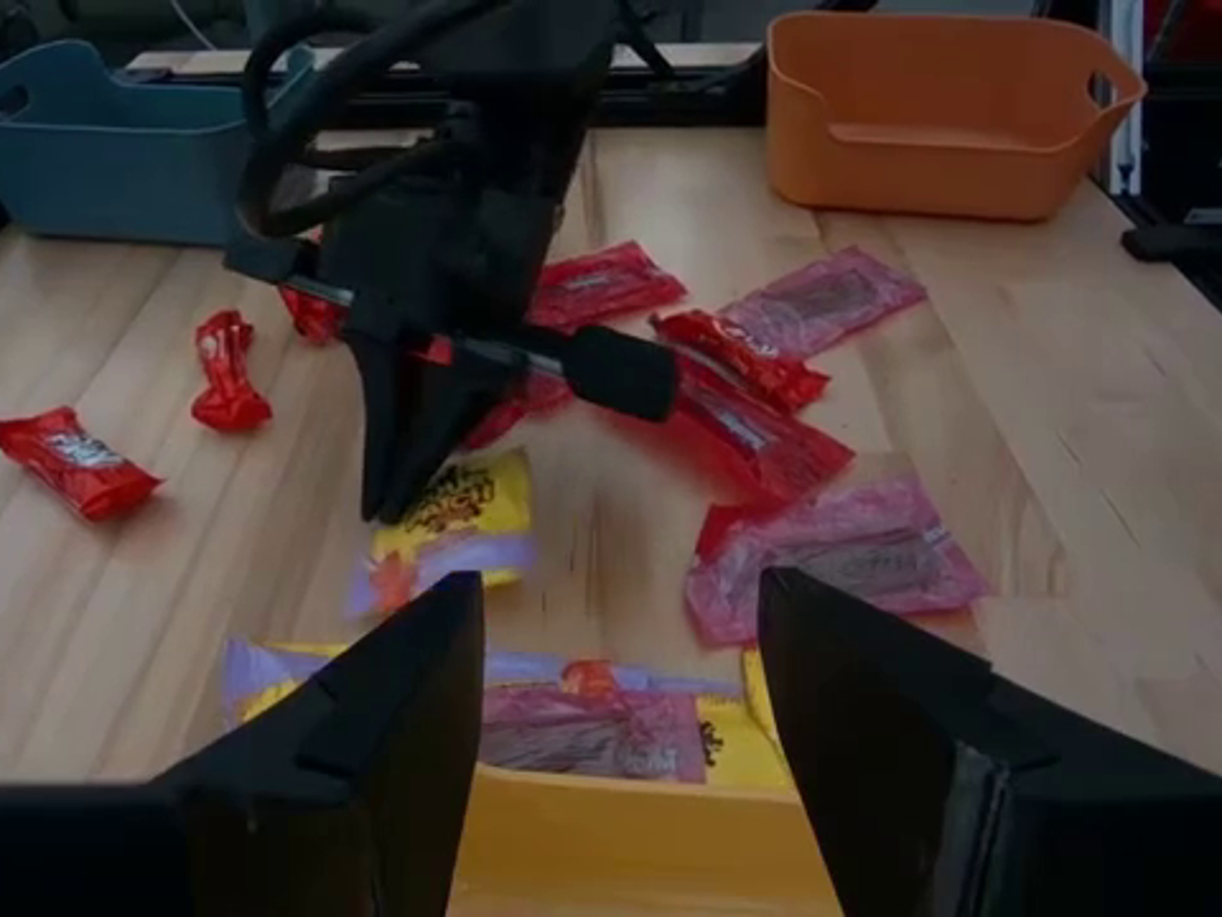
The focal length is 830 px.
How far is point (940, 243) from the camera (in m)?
0.491
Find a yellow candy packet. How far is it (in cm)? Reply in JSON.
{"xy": [462, 531], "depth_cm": 32.6}
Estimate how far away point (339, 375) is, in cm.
41.4
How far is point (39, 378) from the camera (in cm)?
41.9
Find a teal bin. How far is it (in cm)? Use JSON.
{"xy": [105, 154], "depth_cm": 45.8}
